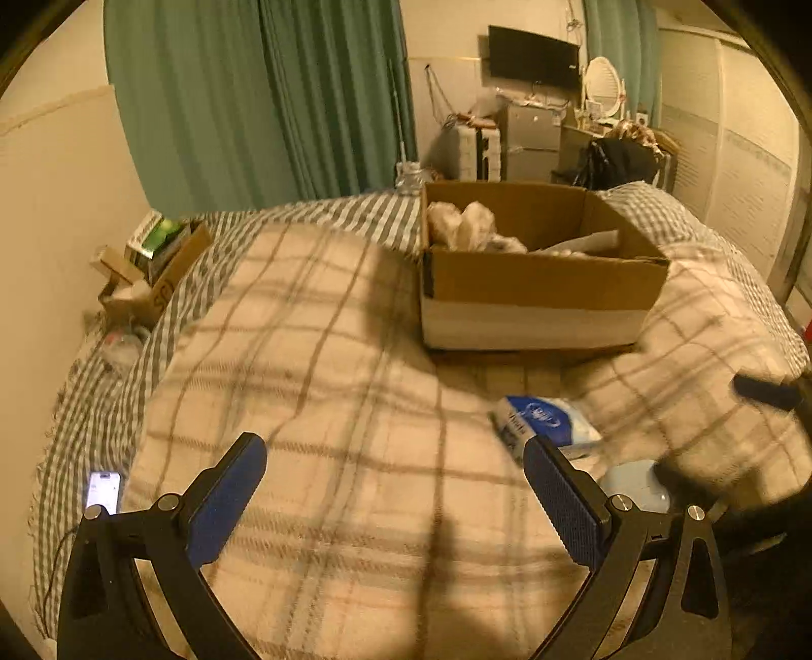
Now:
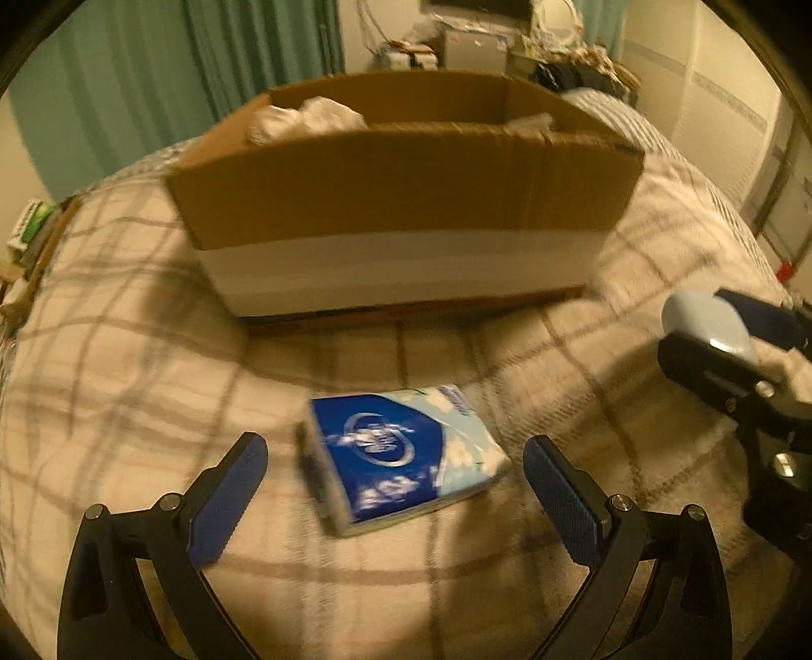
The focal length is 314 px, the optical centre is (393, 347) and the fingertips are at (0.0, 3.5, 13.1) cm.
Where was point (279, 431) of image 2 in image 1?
[479, 413]
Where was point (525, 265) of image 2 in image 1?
[600, 330]
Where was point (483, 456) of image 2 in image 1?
[588, 430]
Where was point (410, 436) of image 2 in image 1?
[557, 416]
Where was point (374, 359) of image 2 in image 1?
[510, 385]
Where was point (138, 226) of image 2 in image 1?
[324, 266]
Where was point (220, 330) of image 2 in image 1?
[419, 354]
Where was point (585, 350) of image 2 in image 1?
[635, 381]
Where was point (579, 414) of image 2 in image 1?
[634, 412]
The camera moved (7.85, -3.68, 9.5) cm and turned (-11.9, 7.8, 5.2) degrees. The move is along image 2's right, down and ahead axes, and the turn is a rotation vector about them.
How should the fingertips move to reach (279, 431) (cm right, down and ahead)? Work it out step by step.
In image 1: (479, 413)
Lens distortion: too large to triangulate
Estimated depth ~ 12.2 cm
Right of the camera ~ -4.8 cm
Down from the camera ~ 3.5 cm
From the fingertips = (right, down, depth) - fingertips = (-4.8, 3.5, 12.2) - (0.0, 3.5, 13.1) = (-4.8, 0.0, -0.9) cm
Would closing now pinch that exact spot? maybe
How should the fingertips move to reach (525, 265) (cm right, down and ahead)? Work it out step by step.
In image 1: (600, 330)
Lens distortion: too large to triangulate
Estimated depth ~ 14.0 cm
Right of the camera ~ 6.4 cm
Down from the camera ~ -4.0 cm
From the fingertips = (right, down, depth) - fingertips = (6.4, -4.0, 14.0) - (0.0, 3.5, 13.1) = (6.4, -7.5, 0.9) cm
Would closing now pinch that exact spot? no
